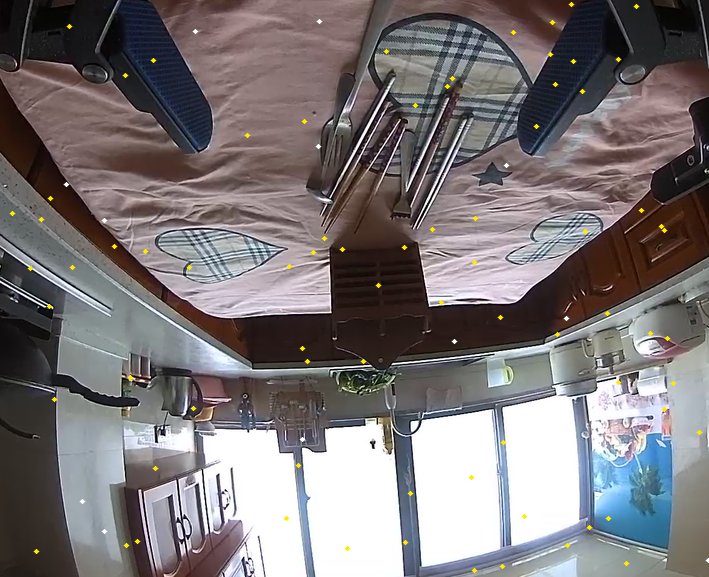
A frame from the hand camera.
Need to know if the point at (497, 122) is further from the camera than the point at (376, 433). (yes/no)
No
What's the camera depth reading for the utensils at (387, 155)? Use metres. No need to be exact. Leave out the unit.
0.36
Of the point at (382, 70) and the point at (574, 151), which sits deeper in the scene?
point at (574, 151)
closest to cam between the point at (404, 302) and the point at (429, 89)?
point at (429, 89)
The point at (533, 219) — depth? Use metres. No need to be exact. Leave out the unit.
0.51
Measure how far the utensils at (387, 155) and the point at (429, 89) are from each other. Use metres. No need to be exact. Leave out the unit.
0.09
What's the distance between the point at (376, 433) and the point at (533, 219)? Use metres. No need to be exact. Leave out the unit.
1.88
